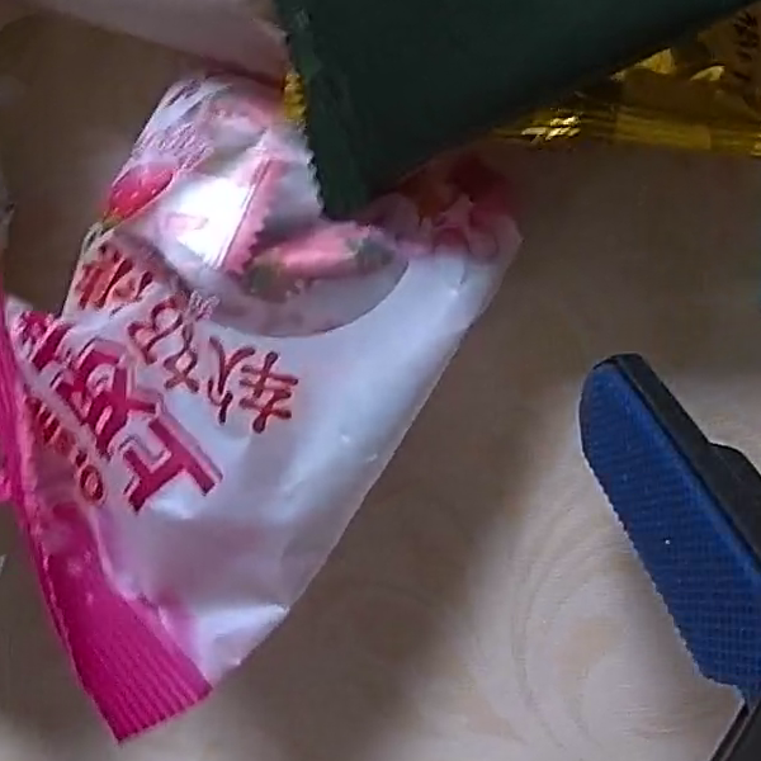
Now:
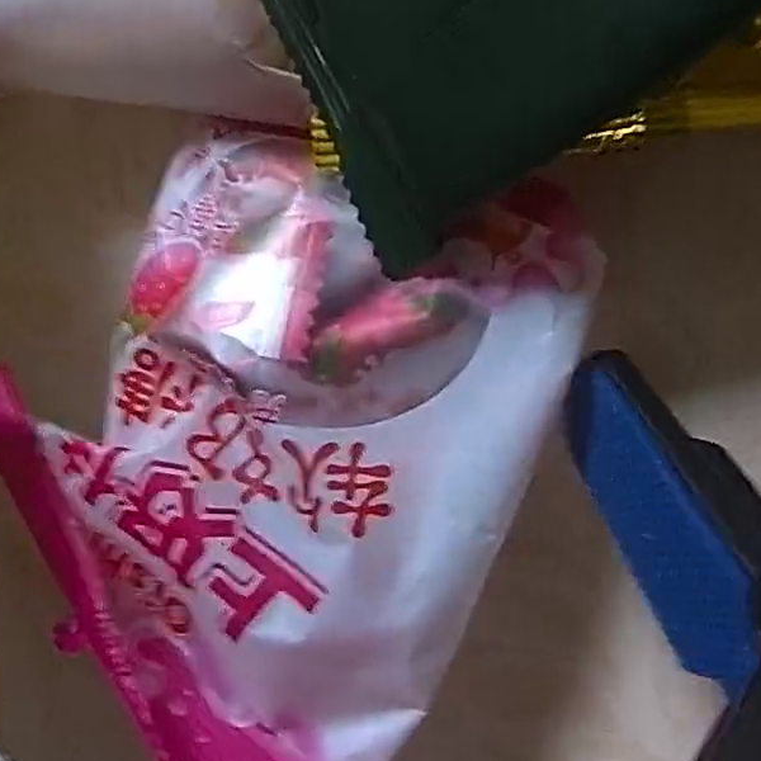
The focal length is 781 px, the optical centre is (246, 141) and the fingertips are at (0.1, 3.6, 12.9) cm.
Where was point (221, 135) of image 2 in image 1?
[211, 75]
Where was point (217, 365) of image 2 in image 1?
[167, 266]
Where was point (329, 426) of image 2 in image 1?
[252, 333]
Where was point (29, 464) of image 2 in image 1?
out of view
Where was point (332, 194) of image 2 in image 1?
[293, 139]
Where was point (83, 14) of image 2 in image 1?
out of view
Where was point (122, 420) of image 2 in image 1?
[78, 302]
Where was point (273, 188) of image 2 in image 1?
[247, 126]
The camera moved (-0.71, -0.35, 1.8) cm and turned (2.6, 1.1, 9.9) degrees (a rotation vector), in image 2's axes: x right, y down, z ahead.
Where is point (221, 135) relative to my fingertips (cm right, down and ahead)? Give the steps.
In image 1: (211, 75)
Lens distortion: small
With the camera's turn undone = (211, 75) rotated by (-2.6, -1.1, -9.9) degrees = (188, 119)
Disparity in x = 188 − 221 = -33 px
Pixels from centre = 188 − 246 = -58 px
Depth = (focal length × move right − pixels from centre × move ahead) / disparity = (781 × (-0.71) − (-58) × 1.8) / (-33) = (-554.51 − (-104.4)) / (-33) = -450.11 / (-33) = 13.6 cm
Right of the camera = (x − centre x) × depth / focal length = (221 − 246) × 13.6 / 781 = -0.4 cm
Down from the camera = (y − centre y) × depth / focal length = (135 − 141) × 13.6 / 781 = -0.1 cm
From the fingertips = (right, down, depth) − fingertips = (-0.4, -0.1, 13.6) − (0.1, 3.6, 12.9) = (-0.5, -3.7, 0.7) cm
Is that point where the fingertips would close? no
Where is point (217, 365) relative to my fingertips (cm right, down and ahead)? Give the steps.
In image 1: (167, 266)
Lens distortion: too large to triangulate
Depth by eye ≈ 11.2 cm
Right of the camera = (x − centre x) × depth / focal length = (217 − 246) × 11.2 / 781 = -0.4 cm
Down from the camera = (y − centre y) × depth / focal length = (365 − 141) × 11.2 / 781 = 3.2 cm
From the fingertips = (right, down, depth) − fingertips = (-0.4, 3.2, 11.2) − (0.1, 3.6, 12.9) = (-0.5, -0.4, -1.7) cm
Is that point where the fingertips would close? yes
